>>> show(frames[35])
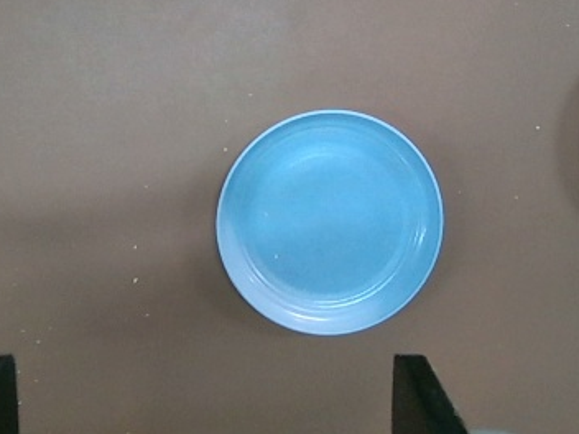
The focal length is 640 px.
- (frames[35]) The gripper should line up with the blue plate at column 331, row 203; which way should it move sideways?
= right
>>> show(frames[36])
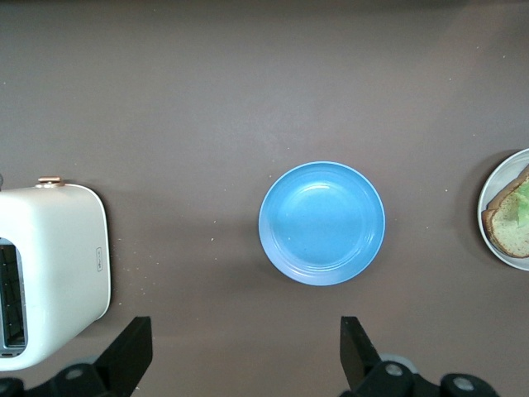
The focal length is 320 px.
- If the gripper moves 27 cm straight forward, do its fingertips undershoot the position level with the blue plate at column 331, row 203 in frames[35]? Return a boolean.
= True
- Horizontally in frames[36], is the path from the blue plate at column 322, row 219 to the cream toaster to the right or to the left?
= left
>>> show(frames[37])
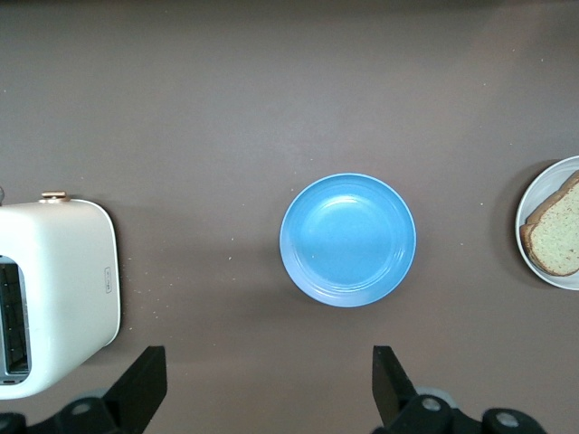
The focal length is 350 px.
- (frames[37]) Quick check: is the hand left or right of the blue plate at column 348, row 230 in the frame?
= left
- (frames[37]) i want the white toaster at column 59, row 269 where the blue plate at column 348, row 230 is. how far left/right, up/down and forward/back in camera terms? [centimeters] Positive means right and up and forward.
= (35.7, 4.1, 12.1)
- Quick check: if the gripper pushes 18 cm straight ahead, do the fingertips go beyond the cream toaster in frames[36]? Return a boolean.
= False
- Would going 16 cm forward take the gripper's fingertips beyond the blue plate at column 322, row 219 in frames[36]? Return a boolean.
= False
